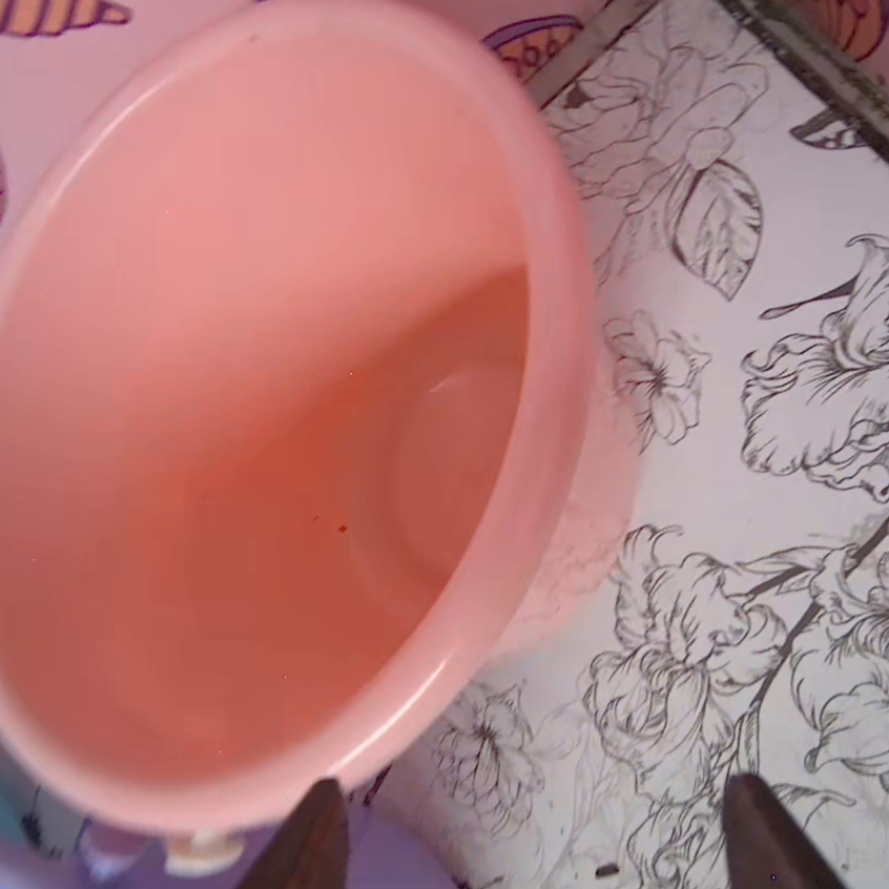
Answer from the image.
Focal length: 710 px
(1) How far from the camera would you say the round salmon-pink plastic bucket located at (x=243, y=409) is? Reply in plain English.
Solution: The round salmon-pink plastic bucket located at (x=243, y=409) appears at a camera distance of 304 mm.
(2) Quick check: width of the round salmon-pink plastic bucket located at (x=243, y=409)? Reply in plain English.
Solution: The real-world width of the round salmon-pink plastic bucket located at (x=243, y=409) is close to 205 mm.
